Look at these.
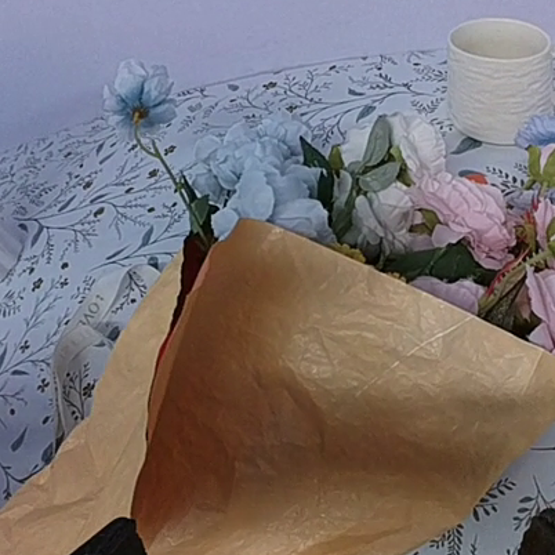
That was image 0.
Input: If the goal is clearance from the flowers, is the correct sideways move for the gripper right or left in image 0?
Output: left
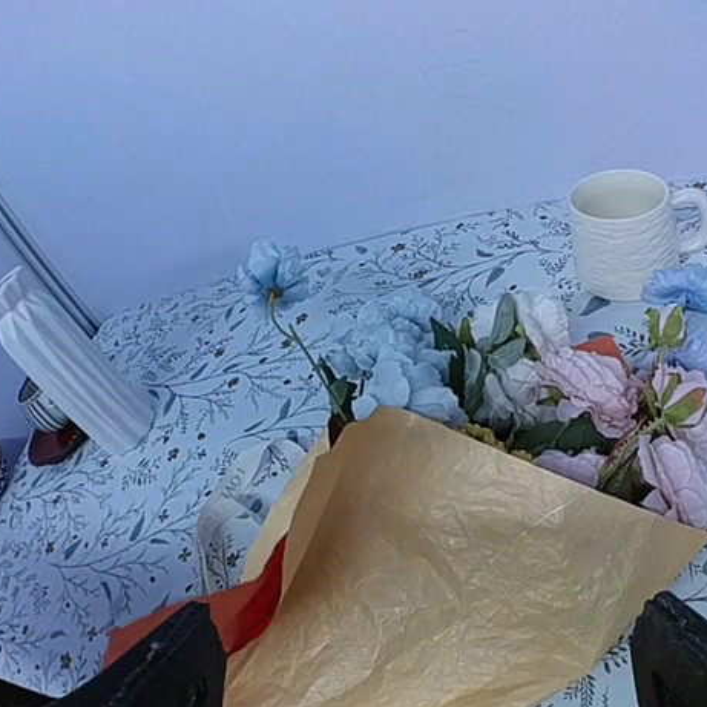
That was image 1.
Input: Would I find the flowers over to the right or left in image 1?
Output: right
